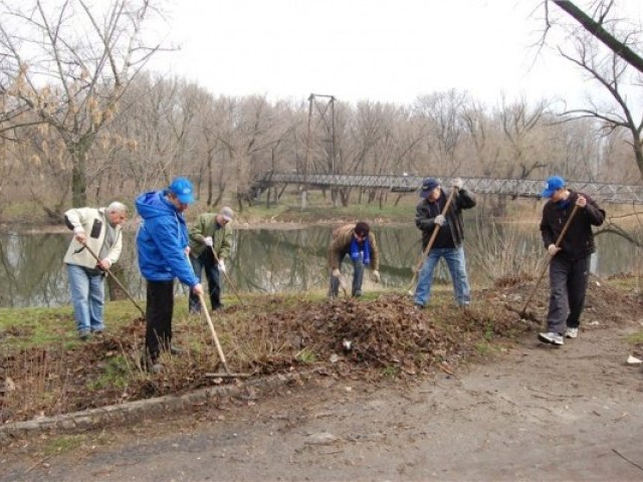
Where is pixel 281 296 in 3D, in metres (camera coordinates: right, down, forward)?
(-0.73, 1.03, 9.32)

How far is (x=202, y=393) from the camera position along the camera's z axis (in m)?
4.28

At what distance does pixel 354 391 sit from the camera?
4559 mm

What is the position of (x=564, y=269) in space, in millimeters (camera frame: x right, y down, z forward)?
(2802, 331, 5849)

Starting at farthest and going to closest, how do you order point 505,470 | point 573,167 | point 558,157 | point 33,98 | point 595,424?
point 573,167
point 558,157
point 33,98
point 595,424
point 505,470

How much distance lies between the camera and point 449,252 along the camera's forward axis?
6.75 meters

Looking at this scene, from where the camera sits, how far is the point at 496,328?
20.0 feet

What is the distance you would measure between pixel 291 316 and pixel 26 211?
3327cm

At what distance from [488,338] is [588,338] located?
1327 millimetres

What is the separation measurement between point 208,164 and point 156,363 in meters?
39.5

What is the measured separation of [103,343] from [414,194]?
47179 millimetres

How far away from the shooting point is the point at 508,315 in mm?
6470

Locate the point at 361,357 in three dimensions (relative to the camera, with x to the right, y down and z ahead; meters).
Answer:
(0.40, 1.17, 5.07)

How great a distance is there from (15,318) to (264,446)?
5786 millimetres

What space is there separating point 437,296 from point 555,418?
479cm

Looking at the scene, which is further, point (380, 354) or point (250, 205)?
point (250, 205)

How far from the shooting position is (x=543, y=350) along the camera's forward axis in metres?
5.64

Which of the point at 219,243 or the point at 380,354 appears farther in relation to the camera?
the point at 219,243

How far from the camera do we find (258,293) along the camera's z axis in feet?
36.1

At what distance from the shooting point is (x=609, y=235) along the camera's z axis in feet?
87.5

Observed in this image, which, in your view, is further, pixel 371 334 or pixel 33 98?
pixel 33 98

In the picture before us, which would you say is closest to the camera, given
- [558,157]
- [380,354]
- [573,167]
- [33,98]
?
[380,354]

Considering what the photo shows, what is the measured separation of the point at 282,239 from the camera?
109 ft
